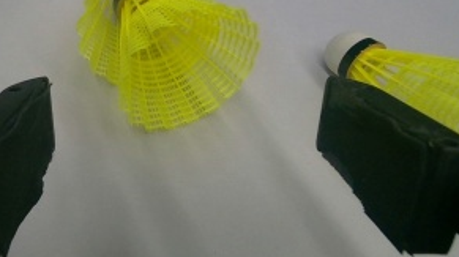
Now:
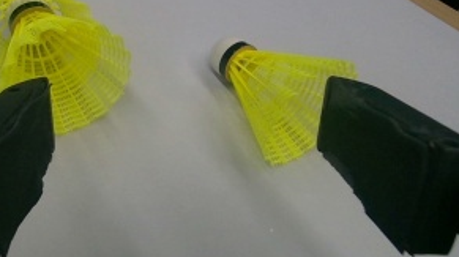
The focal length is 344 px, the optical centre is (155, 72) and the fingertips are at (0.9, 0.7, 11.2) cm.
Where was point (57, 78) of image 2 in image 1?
[162, 65]
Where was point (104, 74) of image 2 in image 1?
[218, 65]
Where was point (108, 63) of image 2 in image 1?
[224, 53]
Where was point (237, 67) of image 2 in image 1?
[365, 66]
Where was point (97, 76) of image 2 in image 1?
[208, 66]
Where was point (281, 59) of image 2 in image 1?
[425, 61]
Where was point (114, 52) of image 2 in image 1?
[236, 42]
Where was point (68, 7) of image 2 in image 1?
out of view
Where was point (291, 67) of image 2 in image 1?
[436, 71]
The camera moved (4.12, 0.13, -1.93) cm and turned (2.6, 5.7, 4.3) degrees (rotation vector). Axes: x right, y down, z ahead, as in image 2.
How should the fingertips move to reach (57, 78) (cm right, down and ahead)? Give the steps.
In image 1: (162, 65)
Lens distortion: small
Corrected for the turn = (162, 65) rotated by (-2.6, -5.7, -4.3) degrees = (128, 81)
Shift in x = 128 − 57 = 71 px
Pixels from centre = 128 − 155 = -27 px
Depth = (focal length × move right − pixels from centre × move ahead) / shift = (344 × 4.12 − (-27) × (-1.93)) / 71 = (1417.28 − 52.11) / 71 = 1365.17 / 71 = 19.2 cm
Right of the camera = (x − centre x) × depth / focal length = (57 − 155) × 19.2 / 344 = -5.5 cm
Down from the camera = (y − centre y) × depth / focal length = (78 − 72) × 19.2 / 344 = 0.3 cm
Offset = (right, down, depth) − fingertips = (-5.5, 0.3, 19.2) − (0.9, 0.7, 11.2) = (-6.4, -0.4, 8.0) cm
Is that point where the fingertips would close? no
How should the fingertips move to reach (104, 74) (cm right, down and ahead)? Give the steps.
In image 1: (218, 65)
Lens distortion: small
Corrected for the turn = (218, 65) rotated by (-2.6, -5.7, -4.3) degrees = (183, 77)
Shift in x = 183 − 104 = 79 px
Pixels from centre = 183 − 155 = 28 px
Depth = (focal length × move right − pixels from centre × move ahead) / shift = (344 × 4.12 − 28 × (-1.93)) / 79 = (1417.28 − (-54.04)) / 79 = 1471.32 / 79 = 18.6 cm
Right of the camera = (x − centre x) × depth / focal length = (104 − 155) × 18.6 / 344 = -2.8 cm
Down from the camera = (y − centre y) × depth / focal length = (74 − 72) × 18.6 / 344 = 0.1 cm
Offset = (right, down, depth) − fingertips = (-2.8, 0.1, 18.6) − (0.9, 0.7, 11.2) = (-3.7, -0.6, 7.4) cm
Is that point where the fingertips would close? no
